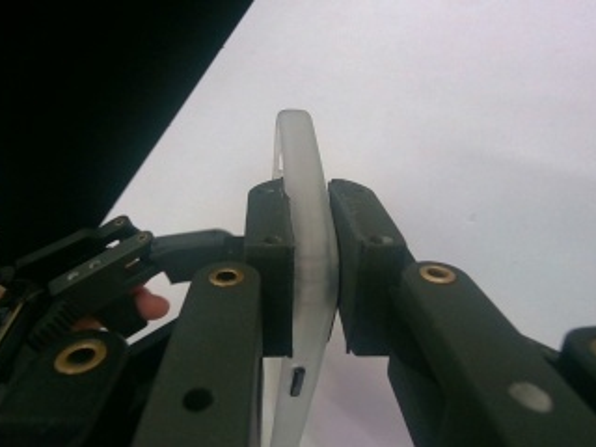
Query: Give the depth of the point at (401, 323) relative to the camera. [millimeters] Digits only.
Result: 79
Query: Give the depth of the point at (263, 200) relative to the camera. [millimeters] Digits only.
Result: 101
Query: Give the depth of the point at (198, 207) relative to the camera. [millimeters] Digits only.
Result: 394
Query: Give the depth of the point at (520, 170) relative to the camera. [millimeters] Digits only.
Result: 232
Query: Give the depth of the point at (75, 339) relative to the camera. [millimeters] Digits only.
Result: 60
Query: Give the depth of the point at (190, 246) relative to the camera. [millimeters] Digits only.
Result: 173
